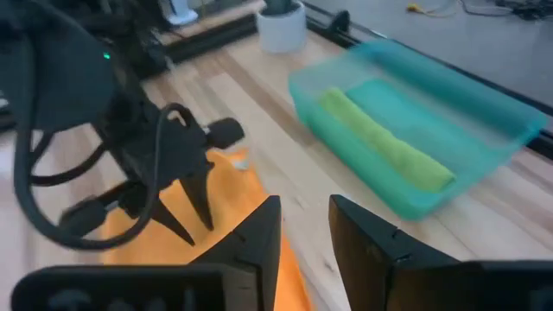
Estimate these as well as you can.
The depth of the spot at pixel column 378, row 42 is 45.0 centimetres.
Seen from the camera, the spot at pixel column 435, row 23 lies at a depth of 233.0 centimetres.
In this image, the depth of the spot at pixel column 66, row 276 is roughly 3.4 centimetres.
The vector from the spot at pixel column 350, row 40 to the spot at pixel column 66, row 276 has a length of 59.2 centimetres.
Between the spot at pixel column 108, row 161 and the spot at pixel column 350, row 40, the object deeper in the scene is the spot at pixel column 350, row 40.
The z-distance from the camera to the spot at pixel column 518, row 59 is 187.6 centimetres.
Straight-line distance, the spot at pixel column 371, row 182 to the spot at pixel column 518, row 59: 227.4 centimetres.
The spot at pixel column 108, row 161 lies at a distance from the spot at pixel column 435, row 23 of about 271.7 centimetres.
